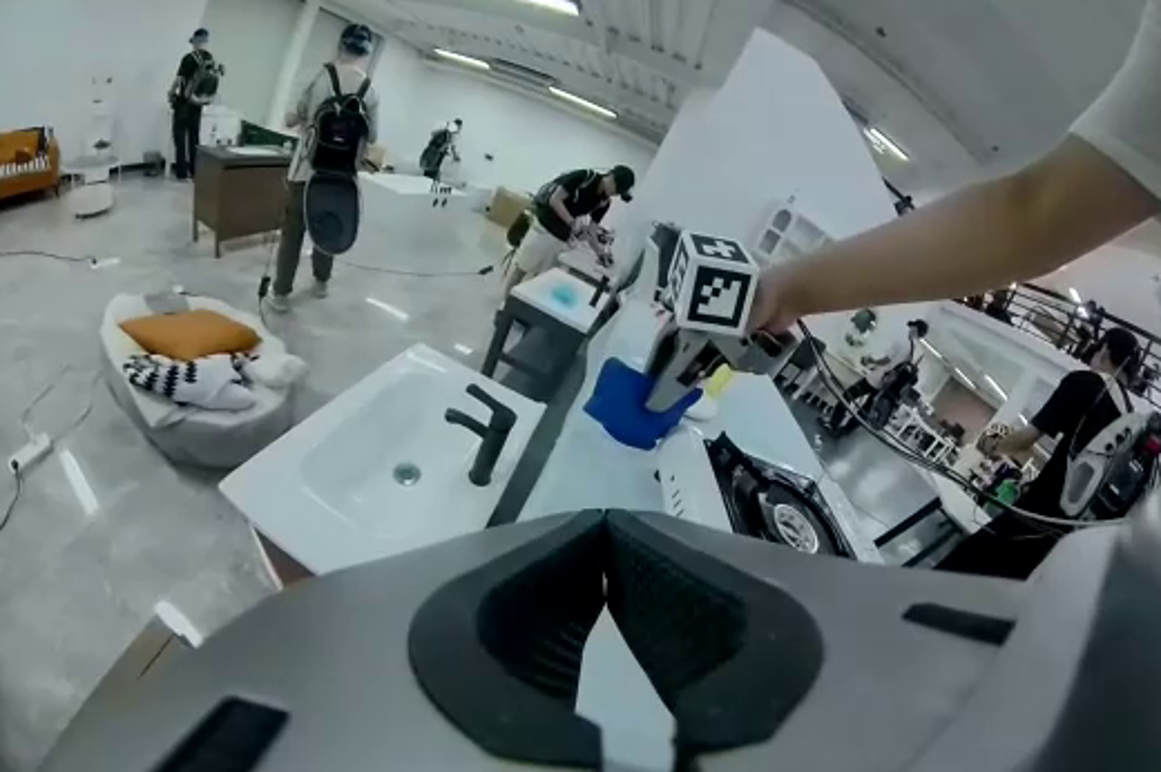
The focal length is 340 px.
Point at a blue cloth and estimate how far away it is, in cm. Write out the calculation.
Location: (617, 400)
Opposite edges: (595, 392), (677, 422)
Size in the image = sqrt((677 - 595)**2 + (422 - 392)**2) = 87 px
True size ~ 10.9 cm
Distance = focal length * true size / size in the image = 340 * 10.9 / 87 = 42.6 cm
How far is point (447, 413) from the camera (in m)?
0.57
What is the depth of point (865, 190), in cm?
319.4
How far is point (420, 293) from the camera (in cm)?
270.6
